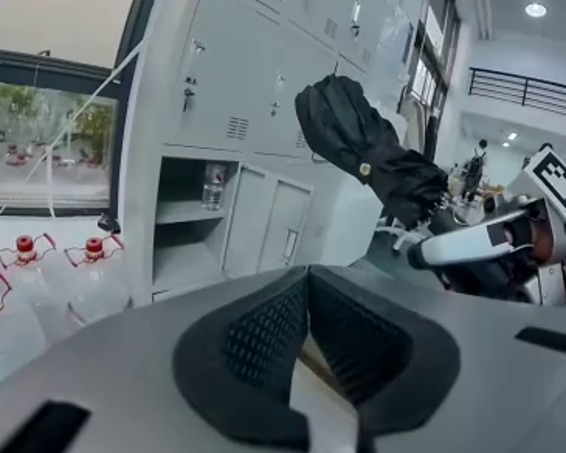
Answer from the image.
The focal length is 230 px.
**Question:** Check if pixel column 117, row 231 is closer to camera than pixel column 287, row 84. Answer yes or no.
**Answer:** No.

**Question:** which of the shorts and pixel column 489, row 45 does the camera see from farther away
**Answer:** I don't see any shorts in this image.

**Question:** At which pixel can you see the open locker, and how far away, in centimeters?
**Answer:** column 193, row 214, 78.4 centimetres

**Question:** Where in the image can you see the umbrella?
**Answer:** column 363, row 146

